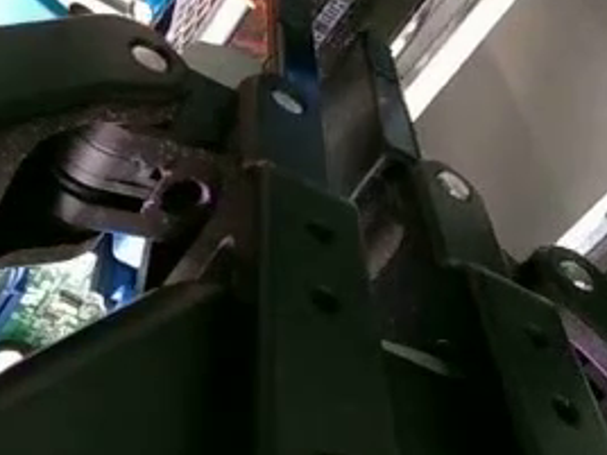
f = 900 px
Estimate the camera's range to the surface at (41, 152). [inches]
Approximately 4.1 in.
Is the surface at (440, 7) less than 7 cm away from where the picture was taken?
Nope
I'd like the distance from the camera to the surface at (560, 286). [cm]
Roughly 12.1 cm.
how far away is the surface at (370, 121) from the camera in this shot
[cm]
13.6 cm or so.
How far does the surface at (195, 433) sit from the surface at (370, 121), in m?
The distance is about 0.072 m.
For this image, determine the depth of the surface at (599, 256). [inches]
The camera is 7.1 in from the surface at (599, 256).
